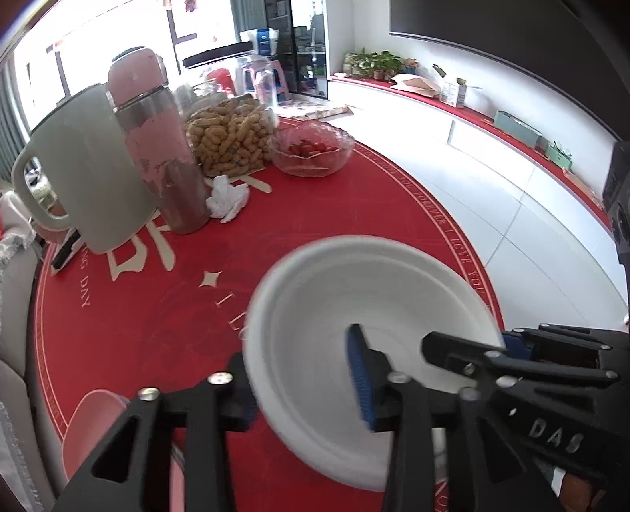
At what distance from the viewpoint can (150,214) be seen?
0.312 meters

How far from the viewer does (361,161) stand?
0.372 m

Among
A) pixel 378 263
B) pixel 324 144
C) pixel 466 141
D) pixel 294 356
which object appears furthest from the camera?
pixel 466 141

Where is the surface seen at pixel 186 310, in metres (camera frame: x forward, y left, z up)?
(0.212, 0.125, -0.052)

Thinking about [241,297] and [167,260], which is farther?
[167,260]

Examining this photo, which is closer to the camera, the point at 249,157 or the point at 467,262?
the point at 467,262

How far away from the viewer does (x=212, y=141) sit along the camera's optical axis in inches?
12.08

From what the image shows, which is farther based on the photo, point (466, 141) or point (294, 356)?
point (466, 141)

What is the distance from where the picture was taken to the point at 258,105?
13.53 inches

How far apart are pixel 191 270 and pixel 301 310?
6.92 inches

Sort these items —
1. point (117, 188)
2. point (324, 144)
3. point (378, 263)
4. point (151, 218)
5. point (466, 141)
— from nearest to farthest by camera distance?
point (378, 263) < point (117, 188) < point (151, 218) < point (324, 144) < point (466, 141)

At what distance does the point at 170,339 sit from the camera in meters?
0.192

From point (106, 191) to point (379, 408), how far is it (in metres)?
0.378

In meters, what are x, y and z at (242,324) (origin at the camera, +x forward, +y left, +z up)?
(0.203, 0.063, -0.059)

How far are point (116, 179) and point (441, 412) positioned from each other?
15.66 inches

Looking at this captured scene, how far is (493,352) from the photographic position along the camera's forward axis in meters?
0.083

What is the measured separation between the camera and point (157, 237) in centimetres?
28.3

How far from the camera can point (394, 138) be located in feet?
4.569

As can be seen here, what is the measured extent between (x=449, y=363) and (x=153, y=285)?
0.926ft

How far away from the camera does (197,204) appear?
0.265 meters

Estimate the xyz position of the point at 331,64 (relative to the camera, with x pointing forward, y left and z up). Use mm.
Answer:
(1563, -144, 1569)

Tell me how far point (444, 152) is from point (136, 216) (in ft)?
5.151

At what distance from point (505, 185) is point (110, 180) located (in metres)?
1.599
